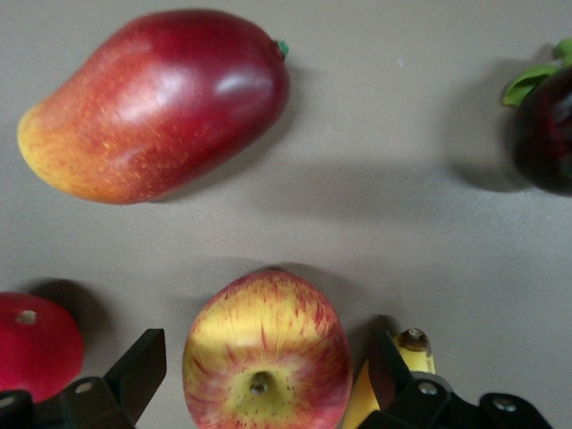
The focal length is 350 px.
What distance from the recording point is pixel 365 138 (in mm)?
179

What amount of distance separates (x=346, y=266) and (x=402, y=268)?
3.0 cm

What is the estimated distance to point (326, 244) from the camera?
0.187m

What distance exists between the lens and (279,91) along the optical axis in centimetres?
14.3

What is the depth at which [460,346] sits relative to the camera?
191mm

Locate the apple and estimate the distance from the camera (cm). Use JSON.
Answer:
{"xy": [266, 353], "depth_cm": 12.8}

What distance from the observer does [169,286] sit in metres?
0.195

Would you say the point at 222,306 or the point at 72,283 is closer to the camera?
the point at 222,306

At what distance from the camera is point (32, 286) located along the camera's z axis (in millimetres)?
198

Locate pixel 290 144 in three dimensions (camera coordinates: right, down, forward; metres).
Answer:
(0.001, -0.039, 0.182)

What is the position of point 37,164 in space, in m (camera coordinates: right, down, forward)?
(-0.105, -0.023, 0.143)

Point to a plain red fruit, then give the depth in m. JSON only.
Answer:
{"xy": [31, 344], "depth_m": 0.152}

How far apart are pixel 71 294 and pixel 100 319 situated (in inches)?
0.85

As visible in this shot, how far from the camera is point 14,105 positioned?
187 millimetres

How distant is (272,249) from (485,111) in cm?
13.1

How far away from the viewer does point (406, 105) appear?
176mm

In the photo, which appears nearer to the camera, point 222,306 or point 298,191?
point 222,306

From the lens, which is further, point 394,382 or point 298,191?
point 298,191

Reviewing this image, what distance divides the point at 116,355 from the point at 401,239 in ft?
0.577
